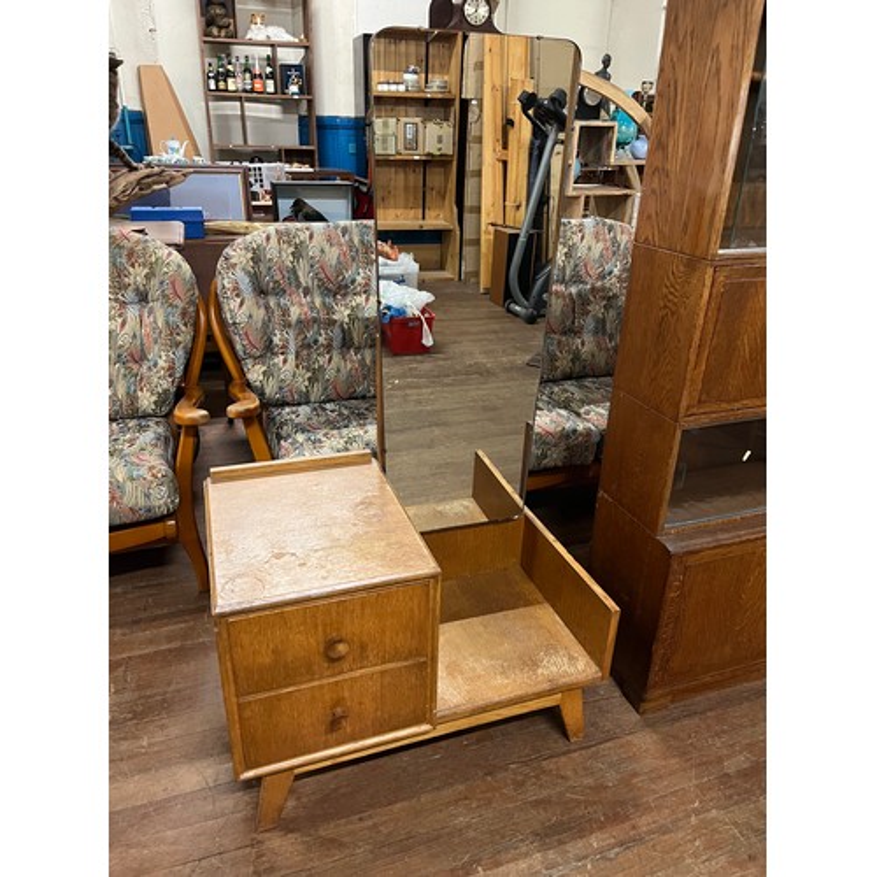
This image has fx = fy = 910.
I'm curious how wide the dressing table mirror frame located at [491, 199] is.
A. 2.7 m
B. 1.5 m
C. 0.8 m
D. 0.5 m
D
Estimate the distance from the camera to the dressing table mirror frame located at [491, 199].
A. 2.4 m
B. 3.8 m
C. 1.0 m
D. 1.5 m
A
